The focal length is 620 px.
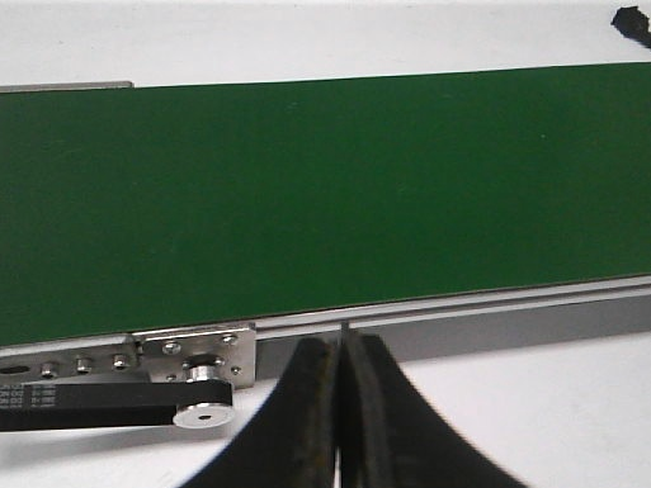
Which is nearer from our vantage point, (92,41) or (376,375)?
(376,375)

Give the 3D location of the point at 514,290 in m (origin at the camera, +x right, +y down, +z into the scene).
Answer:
(0.090, 0.022, 0.297)

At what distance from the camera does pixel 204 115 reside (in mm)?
344

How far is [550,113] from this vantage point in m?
0.367

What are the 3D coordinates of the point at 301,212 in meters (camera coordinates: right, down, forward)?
(-0.012, -0.016, 0.313)

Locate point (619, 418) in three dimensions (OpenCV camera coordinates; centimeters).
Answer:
(16.0, 9.5, 33.9)

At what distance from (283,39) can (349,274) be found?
0.868 feet

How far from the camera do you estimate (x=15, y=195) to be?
30.5 cm

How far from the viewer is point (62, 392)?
0.863 feet

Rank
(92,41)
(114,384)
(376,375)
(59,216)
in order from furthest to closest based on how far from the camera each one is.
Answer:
(92,41) → (59,216) → (114,384) → (376,375)

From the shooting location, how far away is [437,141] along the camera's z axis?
13.68 inches

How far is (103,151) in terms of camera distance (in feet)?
1.064

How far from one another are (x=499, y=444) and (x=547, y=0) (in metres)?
0.399

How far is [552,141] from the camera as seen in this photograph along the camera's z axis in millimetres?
355

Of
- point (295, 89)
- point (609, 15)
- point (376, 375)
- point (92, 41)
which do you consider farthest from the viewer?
point (609, 15)

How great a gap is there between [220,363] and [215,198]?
8.1 centimetres

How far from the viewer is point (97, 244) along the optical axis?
0.293m

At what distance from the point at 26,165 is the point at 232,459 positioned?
283 mm

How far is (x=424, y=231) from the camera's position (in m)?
0.312

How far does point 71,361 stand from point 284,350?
3.96 inches

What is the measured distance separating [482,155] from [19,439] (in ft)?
0.915

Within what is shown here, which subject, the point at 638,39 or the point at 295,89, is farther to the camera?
the point at 638,39

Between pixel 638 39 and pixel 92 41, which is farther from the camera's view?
pixel 638 39
